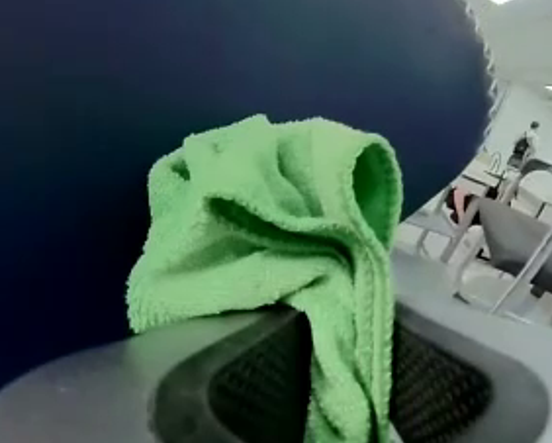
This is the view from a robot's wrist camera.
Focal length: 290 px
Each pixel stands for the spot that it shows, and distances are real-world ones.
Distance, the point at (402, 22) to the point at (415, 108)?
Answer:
1.6 inches.
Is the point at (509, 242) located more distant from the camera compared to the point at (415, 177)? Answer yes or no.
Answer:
Yes.
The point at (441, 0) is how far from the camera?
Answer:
4.0 inches.
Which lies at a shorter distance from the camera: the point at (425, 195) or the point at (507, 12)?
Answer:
The point at (425, 195).
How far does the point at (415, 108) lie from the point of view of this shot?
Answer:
4.7 inches.
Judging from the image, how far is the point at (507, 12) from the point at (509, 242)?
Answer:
183.6 inches.
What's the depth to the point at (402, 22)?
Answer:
4.0 inches.
